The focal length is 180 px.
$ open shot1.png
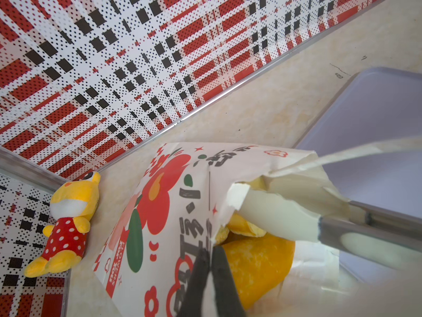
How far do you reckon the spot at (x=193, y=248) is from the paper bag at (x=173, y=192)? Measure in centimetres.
Around 5 cm.

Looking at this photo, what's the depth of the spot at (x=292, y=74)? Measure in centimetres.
I'd estimate 47 cm.

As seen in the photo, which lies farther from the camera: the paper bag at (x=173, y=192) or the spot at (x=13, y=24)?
The farther one is the spot at (x=13, y=24).

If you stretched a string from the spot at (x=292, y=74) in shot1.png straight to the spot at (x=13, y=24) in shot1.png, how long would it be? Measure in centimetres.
About 58 cm.

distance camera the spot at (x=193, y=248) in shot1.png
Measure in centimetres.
The spot at (x=193, y=248) in shot1.png sits about 11 cm away.

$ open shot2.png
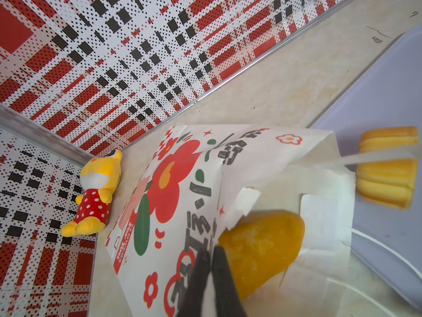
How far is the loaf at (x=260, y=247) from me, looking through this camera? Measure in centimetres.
Depth: 20 cm.

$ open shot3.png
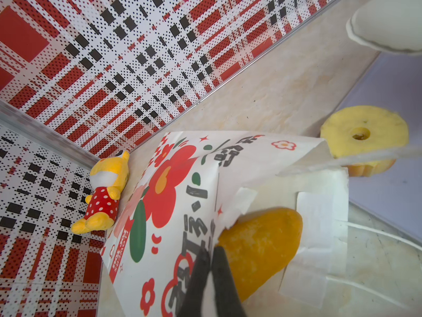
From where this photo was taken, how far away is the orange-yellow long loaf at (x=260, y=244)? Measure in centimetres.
I'd say 21 cm.

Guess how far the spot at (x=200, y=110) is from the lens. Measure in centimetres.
The spot at (x=200, y=110) sits about 52 cm away.

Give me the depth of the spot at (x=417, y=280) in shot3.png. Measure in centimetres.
The depth is 18 cm.

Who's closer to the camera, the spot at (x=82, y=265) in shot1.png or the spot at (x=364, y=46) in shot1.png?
The spot at (x=82, y=265) in shot1.png is closest.

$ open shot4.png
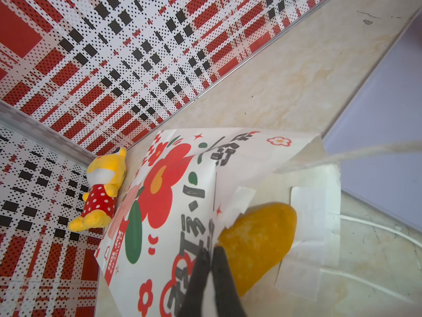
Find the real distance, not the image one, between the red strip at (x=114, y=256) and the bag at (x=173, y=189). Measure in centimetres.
About 9 cm.

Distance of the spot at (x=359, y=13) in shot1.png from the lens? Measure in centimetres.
It's 54 cm away.

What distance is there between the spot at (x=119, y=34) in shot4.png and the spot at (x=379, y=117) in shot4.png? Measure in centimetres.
My estimate is 54 cm.

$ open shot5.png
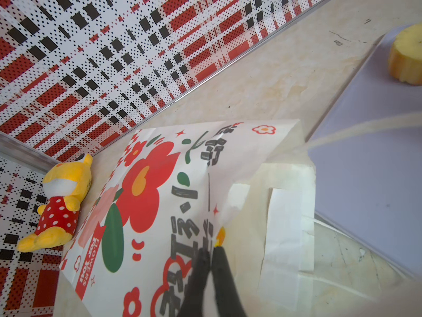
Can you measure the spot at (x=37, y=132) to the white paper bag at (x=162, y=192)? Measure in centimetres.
Best guess: 54 cm.

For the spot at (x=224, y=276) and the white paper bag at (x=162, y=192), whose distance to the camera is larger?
I think the white paper bag at (x=162, y=192).

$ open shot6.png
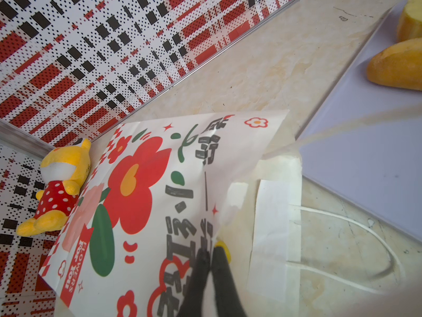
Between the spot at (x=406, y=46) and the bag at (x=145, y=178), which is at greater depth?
The spot at (x=406, y=46), by depth.

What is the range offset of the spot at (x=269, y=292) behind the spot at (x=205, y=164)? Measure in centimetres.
It's 8 cm farther away.

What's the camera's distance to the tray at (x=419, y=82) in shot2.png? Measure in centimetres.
The tray at (x=419, y=82) in shot2.png sits about 28 cm away.

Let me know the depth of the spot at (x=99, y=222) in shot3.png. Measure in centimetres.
Looks like 39 cm.

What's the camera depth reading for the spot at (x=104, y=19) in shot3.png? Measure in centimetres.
It's 39 cm away.

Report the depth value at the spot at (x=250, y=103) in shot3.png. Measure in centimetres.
The camera is 43 cm from the spot at (x=250, y=103) in shot3.png.

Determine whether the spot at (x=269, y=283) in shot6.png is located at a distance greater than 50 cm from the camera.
no

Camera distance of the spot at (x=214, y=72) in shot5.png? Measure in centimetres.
It's 51 cm away.

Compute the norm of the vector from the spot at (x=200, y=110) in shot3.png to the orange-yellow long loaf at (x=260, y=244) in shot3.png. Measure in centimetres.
Just about 39 cm.

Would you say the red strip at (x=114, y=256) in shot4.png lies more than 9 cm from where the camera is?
yes

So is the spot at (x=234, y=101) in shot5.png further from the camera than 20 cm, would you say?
yes

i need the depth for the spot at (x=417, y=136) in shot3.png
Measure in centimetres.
24 cm from the camera.

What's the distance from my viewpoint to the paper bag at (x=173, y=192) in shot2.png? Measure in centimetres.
It's about 16 cm away.

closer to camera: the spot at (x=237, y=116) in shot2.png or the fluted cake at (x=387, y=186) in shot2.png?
The fluted cake at (x=387, y=186) in shot2.png, I think.

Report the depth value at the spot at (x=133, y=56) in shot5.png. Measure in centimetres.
Estimated at 44 cm.

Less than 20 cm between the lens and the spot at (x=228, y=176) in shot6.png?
yes

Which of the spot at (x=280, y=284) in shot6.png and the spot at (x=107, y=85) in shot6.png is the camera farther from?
The spot at (x=107, y=85) in shot6.png.

